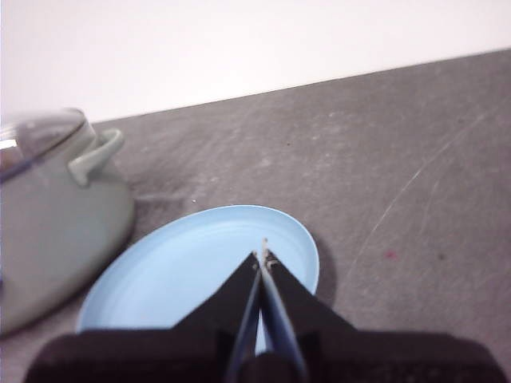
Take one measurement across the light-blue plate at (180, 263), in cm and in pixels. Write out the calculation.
True size ≈ 19.8 cm
Opposite edges: (89, 292), (312, 238)
Apparent size = √((312 - 89)² + (292 - 238)²) = 229 px
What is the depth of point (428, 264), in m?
0.278
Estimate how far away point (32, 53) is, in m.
0.880
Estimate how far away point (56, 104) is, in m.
0.952
